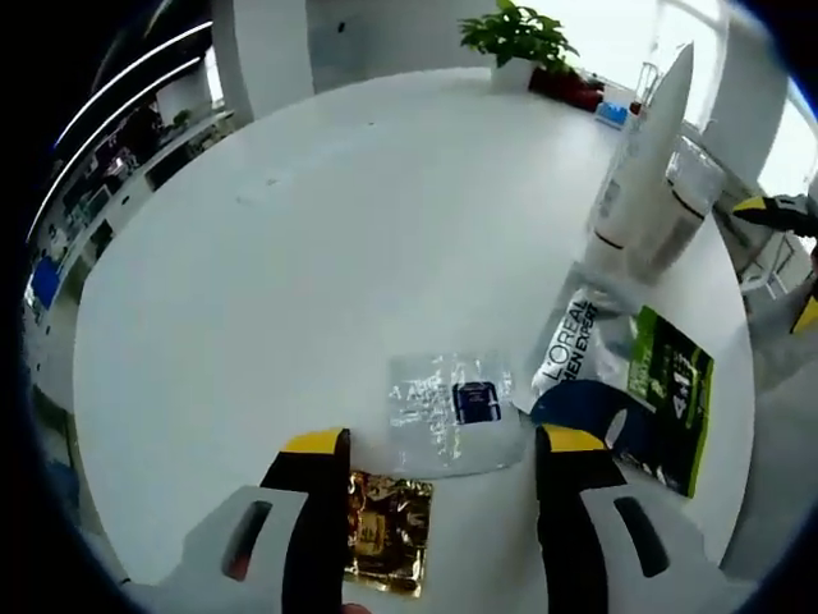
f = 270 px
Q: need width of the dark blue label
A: 0.9 inches.
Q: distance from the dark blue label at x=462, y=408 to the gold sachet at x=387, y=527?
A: 2.8 inches.
